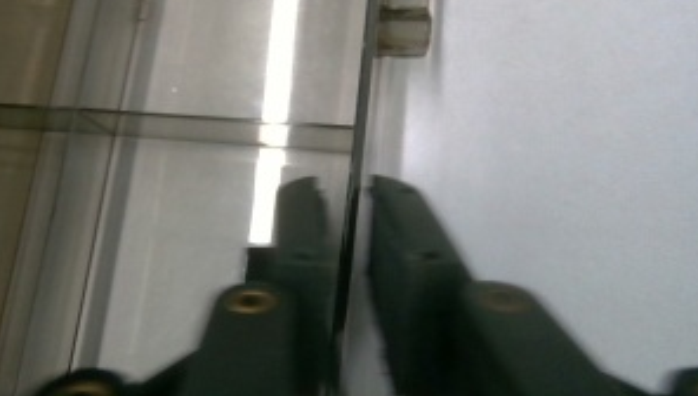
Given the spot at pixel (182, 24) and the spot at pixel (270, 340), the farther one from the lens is the spot at pixel (182, 24).
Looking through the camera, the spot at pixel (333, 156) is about 124 mm away.
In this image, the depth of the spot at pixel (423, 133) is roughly 123 mm.
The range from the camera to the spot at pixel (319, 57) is 129 mm.
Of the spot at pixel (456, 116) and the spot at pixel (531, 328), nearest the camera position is the spot at pixel (531, 328).
